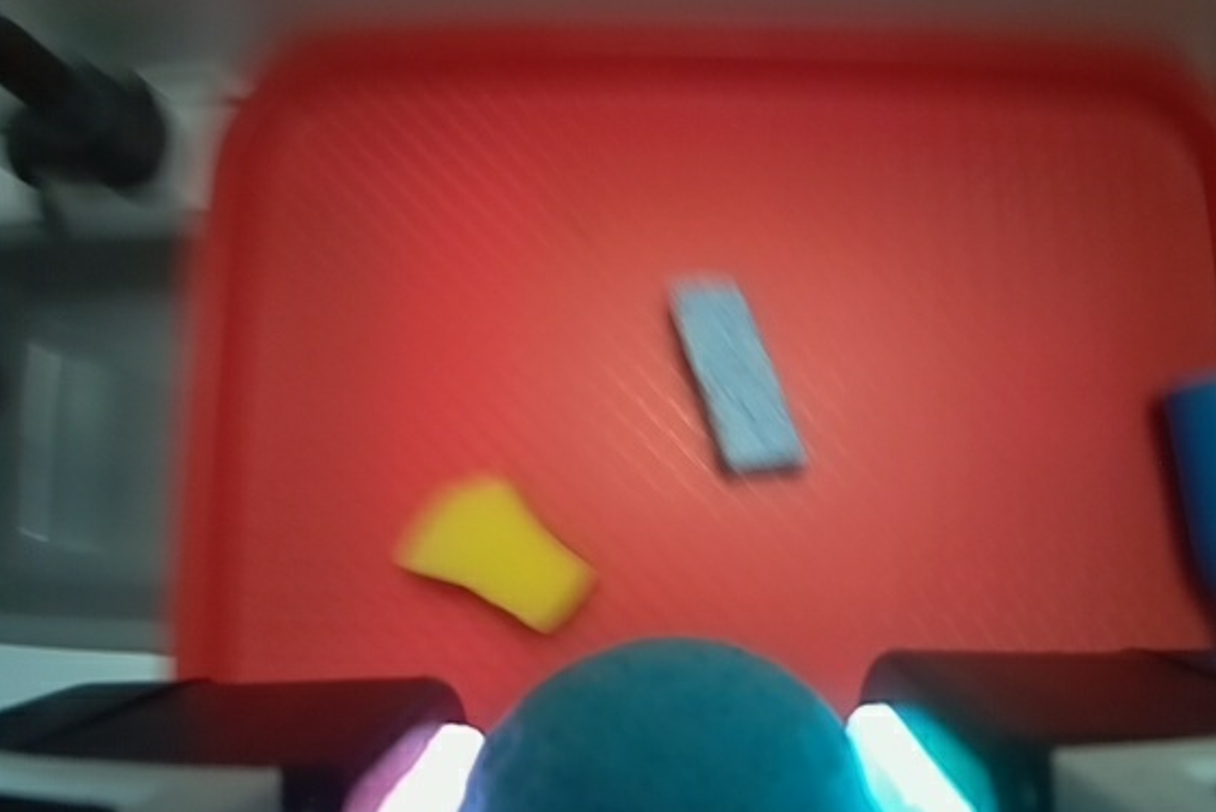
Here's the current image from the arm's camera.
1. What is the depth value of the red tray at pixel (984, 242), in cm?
I'd estimate 24.8 cm.
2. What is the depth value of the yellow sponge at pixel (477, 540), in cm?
I'd estimate 23.0 cm.
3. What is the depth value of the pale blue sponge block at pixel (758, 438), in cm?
I'd estimate 23.8 cm.
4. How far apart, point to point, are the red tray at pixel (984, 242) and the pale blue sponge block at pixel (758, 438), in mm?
I get 108 mm.
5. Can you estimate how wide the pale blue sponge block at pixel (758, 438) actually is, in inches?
That'd be about 1.0 in.
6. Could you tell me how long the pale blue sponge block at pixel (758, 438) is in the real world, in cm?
Roughly 6.7 cm.
